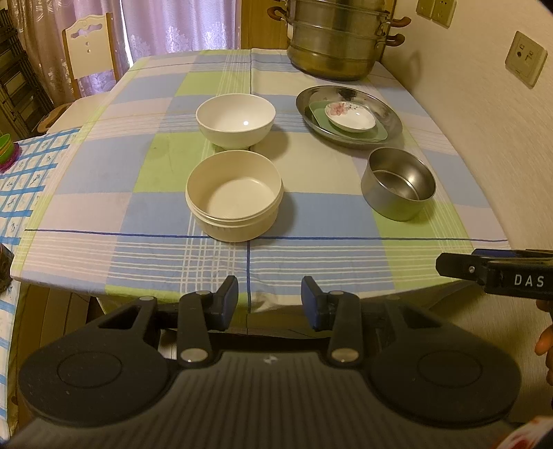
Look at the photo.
Operator: Between the tall steamer pot near [336, 37] and the white bowl near [235, 121], which is at greater depth?
Robot: the tall steamer pot
Operator: Between the cream round container near [234, 199] and the green square dish near [378, 133], which is at greater depth?
Robot: the green square dish
Operator: Between point [273, 61] and the steel plate near [388, 112], which is at greater depth?
Robot: point [273, 61]
Operator: Between point [124, 217] and the small flowered saucer near [349, 117], which is at greater depth?
Robot: the small flowered saucer near [349, 117]
Operator: Between point [129, 162] and point [451, 236], which is at greater depth?
Robot: point [129, 162]
Operator: Determine the distance from the small flowered saucer near [349, 117] to the green square dish near [378, 133]. Answer in centimetres.
Robot: 6.9 centimetres
Operator: Estimate how far the cream round container near [234, 199] lies from point [136, 143] in the physical scene. Answer in centimetres.
Robot: 23.9 centimetres
Operator: Could you work out the distance between the white bowl near [235, 121] and point [370, 146], in centimetres?
Robot: 24.5 centimetres
